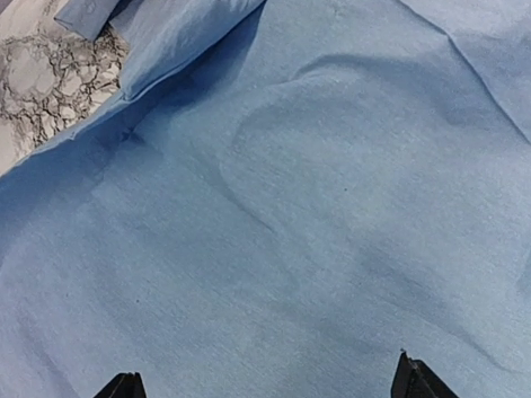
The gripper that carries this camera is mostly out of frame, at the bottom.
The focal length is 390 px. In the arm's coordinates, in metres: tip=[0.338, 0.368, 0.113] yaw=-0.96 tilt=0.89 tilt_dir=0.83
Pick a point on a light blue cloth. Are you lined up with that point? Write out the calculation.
Light blue cloth: at (332, 177)
Where the gripper would land if it went straight down: (309, 375)
Error right in the picture ≈ 0.018 m
Error up in the picture ≈ 0.106 m
Picture right, in the arm's axes = (cos(yaw), sin(yaw)) = (cos(-0.96), sin(-0.96)) = (0.574, -0.819)
Picture up, in the arm's axes = (-sin(yaw), cos(yaw)) = (0.819, 0.574)
Move = error right × picture right + error up × picture up = 0.018 × (0.574, -0.819) + 0.106 × (0.819, 0.574) = (0.097, 0.046) m
New position = tip + move = (0.338, 0.368) + (0.097, 0.046) = (0.435, 0.414) m
Distance to move = √(0.097² + 0.046²) = 0.107 m
Lined up (within 0.02 m)? 0.107 ≥ 0.02, so no
